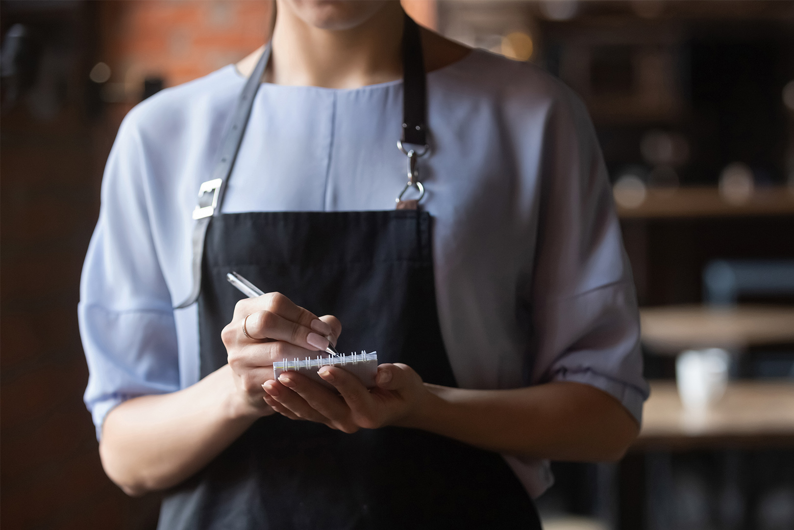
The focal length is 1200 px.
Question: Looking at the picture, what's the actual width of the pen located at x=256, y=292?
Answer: about 0.9 cm

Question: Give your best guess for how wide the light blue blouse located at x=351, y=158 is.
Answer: about 46.2 cm

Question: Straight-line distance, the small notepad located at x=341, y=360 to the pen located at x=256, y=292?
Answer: about 13.4 cm

